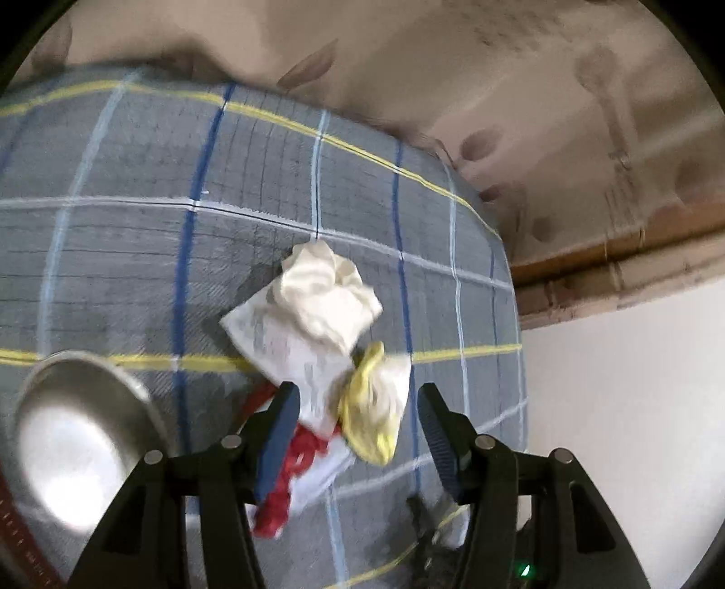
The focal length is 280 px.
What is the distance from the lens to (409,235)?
0.303 m

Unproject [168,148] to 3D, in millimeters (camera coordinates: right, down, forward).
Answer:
(-146, -126, 149)

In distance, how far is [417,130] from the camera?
288mm

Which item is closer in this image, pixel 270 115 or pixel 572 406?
pixel 270 115

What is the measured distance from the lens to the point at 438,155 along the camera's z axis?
0.349m

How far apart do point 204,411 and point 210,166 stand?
179mm

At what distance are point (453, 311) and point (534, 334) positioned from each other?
1.633m

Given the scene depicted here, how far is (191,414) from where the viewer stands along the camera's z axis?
144mm

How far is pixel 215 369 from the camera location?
16.1 centimetres

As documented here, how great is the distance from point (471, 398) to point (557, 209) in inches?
15.52

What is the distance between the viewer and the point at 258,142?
0.199 meters

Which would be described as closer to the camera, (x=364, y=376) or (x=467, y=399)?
(x=364, y=376)

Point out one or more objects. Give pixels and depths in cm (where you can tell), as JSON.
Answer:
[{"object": "red ruffled band", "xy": [289, 471]}, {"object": "crumpled cream cloth", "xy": [326, 289], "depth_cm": 16.0}, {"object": "upturned steel bowl", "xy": [76, 444]}]

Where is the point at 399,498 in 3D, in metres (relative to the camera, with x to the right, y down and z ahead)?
(0.042, 0.183, 0.226)

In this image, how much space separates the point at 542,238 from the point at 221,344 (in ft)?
1.905

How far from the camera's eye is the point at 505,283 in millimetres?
438

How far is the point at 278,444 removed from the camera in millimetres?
85

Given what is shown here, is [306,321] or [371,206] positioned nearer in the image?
[306,321]
